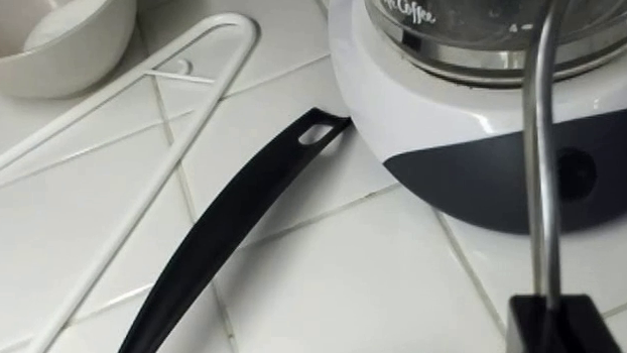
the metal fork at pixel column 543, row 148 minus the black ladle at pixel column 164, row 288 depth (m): -0.151
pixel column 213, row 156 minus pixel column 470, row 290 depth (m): 0.098
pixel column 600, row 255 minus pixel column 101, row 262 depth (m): -0.076
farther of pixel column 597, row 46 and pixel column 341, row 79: pixel column 341, row 79
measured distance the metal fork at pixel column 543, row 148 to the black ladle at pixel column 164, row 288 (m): 0.199
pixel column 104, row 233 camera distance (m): 0.401
